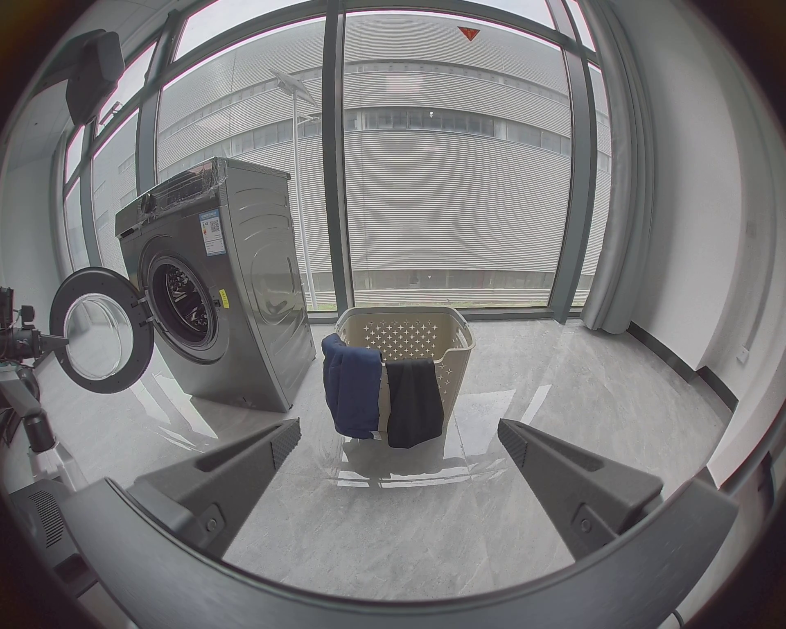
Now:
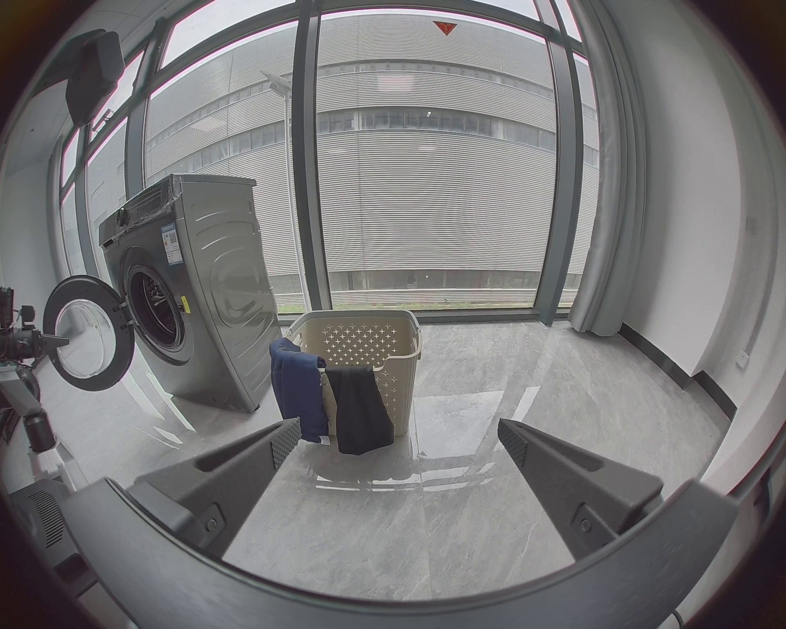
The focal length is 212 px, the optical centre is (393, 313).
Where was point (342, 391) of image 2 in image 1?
[402, 385]
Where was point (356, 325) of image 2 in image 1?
[398, 321]
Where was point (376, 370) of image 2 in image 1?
[436, 362]
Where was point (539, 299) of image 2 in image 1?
[553, 299]
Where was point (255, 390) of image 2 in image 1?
[289, 388]
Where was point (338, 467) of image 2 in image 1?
[386, 462]
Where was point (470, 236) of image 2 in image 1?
[492, 237]
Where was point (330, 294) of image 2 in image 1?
[353, 292]
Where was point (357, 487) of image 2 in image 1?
[408, 480]
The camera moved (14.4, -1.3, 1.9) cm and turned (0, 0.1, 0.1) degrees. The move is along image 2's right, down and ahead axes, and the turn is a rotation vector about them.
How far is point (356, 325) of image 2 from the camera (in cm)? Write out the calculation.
Match in image 1: (398, 321)
Lens distortion: small
Without the rotation = (398, 321) rotated by (0, -0.1, -0.1) degrees = (398, 321)
Parallax in x = 398 - 356 = 42 px
Pixels from centre = 398 - 393 = 5 px
Depth = (focal length * move right - pixels from centre * move ahead) / parallax = (212 * 14.4 - 5 * 1.9) / 42 = (3052.8 - 9.5) / 42 = 3043.3 / 42 = 72.5 cm
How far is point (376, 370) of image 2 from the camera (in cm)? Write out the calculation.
Match in image 1: (436, 362)
Lens distortion: small
Without the rotation = (436, 362) rotated by (0, -0.1, -0.1) degrees = (436, 362)
Parallax in x = 436 - 376 = 60 px
Pixels from centre = 436 - 393 = 43 px
Depth = (focal length * move right - pixels from centre * move ahead) / parallax = (212 * 14.4 - 43 * 1.9) / 60 = (3052.8 - 81.7) / 60 = 2971.1 / 60 = 49.5 cm
